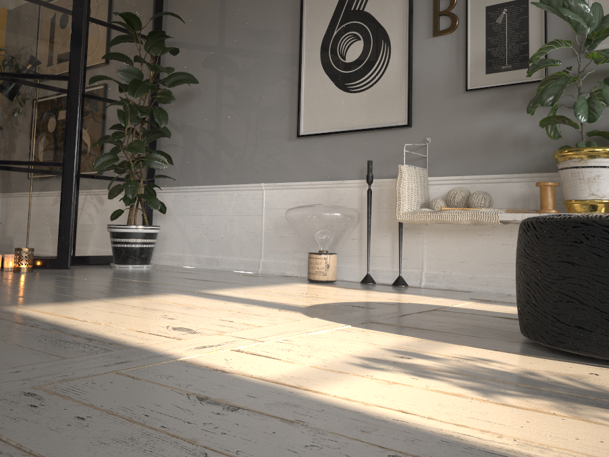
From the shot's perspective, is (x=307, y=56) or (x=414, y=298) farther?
(x=307, y=56)

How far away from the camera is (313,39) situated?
3.76 m

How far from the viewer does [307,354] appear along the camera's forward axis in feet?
4.61

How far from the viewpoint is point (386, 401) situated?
104 centimetres

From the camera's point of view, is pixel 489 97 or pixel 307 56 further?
pixel 307 56

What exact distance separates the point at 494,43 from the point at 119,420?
278 centimetres

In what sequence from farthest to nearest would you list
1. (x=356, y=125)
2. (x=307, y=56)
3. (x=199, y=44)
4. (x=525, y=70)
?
1. (x=199, y=44)
2. (x=307, y=56)
3. (x=356, y=125)
4. (x=525, y=70)

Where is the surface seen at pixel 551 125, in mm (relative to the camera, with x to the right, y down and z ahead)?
(1150, -481, 2758)

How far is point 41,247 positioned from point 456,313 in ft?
8.67

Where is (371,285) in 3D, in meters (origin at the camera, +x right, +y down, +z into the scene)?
(0.37, 0.31, 3.32)

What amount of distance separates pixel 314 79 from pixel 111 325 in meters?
2.44

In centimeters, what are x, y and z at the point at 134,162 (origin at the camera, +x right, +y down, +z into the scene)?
(-117, -46, 408)

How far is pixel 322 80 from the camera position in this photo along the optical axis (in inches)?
146

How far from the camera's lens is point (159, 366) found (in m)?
1.25

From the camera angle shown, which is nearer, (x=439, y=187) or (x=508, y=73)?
(x=508, y=73)

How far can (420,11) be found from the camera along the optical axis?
333 cm

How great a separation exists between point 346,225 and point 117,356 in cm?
206

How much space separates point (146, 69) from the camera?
4.65 m

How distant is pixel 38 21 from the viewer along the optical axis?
3699 millimetres

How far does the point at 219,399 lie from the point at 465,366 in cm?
58

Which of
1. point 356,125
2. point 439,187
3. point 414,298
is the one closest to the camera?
point 414,298

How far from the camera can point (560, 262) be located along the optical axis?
1.44 metres

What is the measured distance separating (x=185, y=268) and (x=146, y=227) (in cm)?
44
